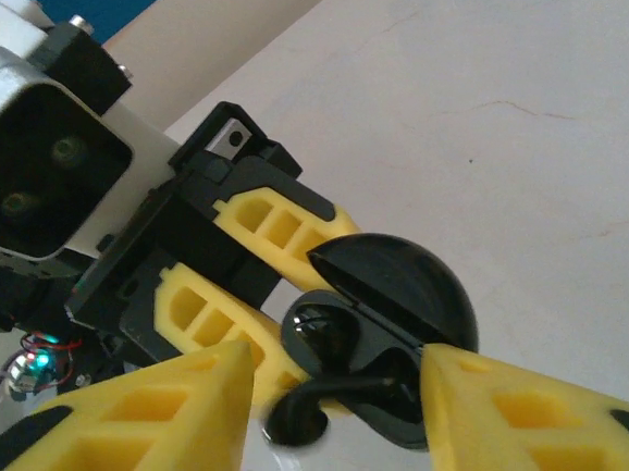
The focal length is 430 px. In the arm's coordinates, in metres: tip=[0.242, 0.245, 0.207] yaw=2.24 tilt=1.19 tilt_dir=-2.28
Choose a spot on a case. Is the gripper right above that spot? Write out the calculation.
Case: pixel (405, 276)
Going straight down, the gripper lands at: (348, 370)
Offset right in the picture ≈ 0.018 m
Offset up in the picture ≈ 0.015 m
Picture right, in the arm's axes = (cos(yaw), sin(yaw)) = (cos(2.24), sin(2.24)) = (-0.620, 0.784)
Picture up, in the arm's axes = (-sin(yaw), cos(yaw)) = (-0.784, -0.620)
Move = offset right * picture right + offset up * picture up = 0.018 * (-0.620, 0.784) + 0.015 * (-0.784, -0.620) = (-0.023, 0.005) m
Target = tip + move = (0.242, 0.245) + (-0.023, 0.005) = (0.219, 0.250) m
Distance to move = sqrt((-0.023)^2 + 0.005^2) = 0.024 m
Lined up (within 0.02 m)? 0.024 >= 0.02, so no
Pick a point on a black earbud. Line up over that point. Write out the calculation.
Black earbud: pixel (299, 420)
Going straight down, the gripper lands at: (348, 370)
Offset right in the picture ≈ -0.013 m
Offset up in the picture ≈ -0.009 m
Picture right, in the arm's axes = (cos(yaw), sin(yaw)) = (cos(2.24), sin(2.24)) = (-0.620, 0.784)
Picture up, in the arm's axes = (-sin(yaw), cos(yaw)) = (-0.784, -0.620)
Move = offset right * picture right + offset up * picture up = -0.013 * (-0.620, 0.784) + (-0.009) * (-0.784, -0.620) = (0.015, -0.005) m
Target = tip + move = (0.242, 0.245) + (0.015, -0.005) = (0.257, 0.240) m
Distance to move = sqrt(0.015^2 + (-0.005)^2) = 0.016 m
Lined up before moving (within 0.02 m)? 0.016 < 0.02, so yes
